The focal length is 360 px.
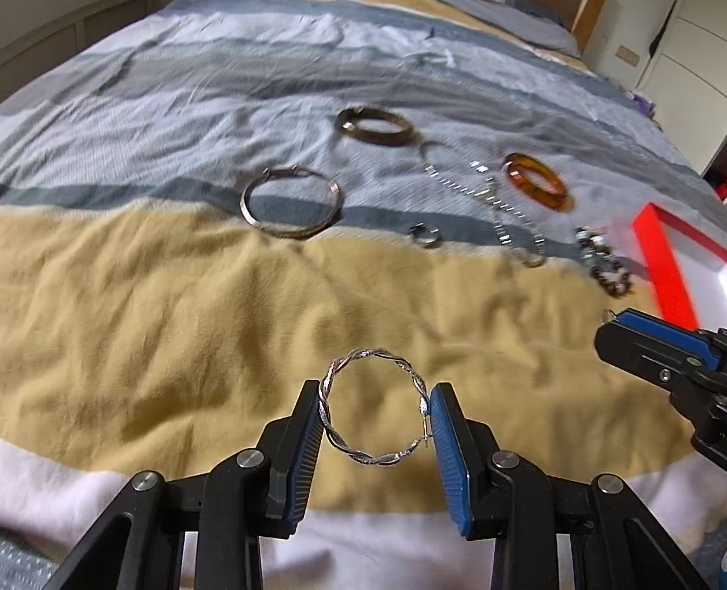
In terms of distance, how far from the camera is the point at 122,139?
25.3 cm

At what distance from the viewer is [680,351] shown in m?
0.096

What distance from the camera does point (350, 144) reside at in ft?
0.938

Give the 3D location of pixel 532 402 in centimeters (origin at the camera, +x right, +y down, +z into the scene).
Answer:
(8.2, 5.3, 15.6)

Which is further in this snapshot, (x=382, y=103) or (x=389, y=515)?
(x=382, y=103)

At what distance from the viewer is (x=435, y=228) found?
0.242m

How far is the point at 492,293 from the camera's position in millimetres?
210

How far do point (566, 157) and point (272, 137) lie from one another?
0.350 meters

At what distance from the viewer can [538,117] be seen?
1.467ft

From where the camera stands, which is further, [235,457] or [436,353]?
[436,353]

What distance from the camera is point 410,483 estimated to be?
13.4 cm

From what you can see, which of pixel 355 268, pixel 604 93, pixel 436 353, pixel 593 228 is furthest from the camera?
pixel 604 93

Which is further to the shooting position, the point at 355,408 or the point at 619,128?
the point at 619,128

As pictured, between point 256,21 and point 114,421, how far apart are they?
0.821 m

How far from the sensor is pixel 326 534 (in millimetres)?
118

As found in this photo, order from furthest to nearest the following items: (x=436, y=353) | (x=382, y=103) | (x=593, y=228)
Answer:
1. (x=382, y=103)
2. (x=593, y=228)
3. (x=436, y=353)

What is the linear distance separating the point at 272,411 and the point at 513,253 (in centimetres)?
19.1

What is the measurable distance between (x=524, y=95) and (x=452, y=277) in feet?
1.701

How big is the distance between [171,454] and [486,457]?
134 mm

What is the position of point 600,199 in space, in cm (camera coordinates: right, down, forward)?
(26.7, -11.0, 33.0)

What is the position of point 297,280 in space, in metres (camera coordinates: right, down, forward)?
(-0.035, -0.007, 0.186)

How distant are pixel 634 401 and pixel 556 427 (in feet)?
0.286

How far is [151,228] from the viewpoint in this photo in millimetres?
195
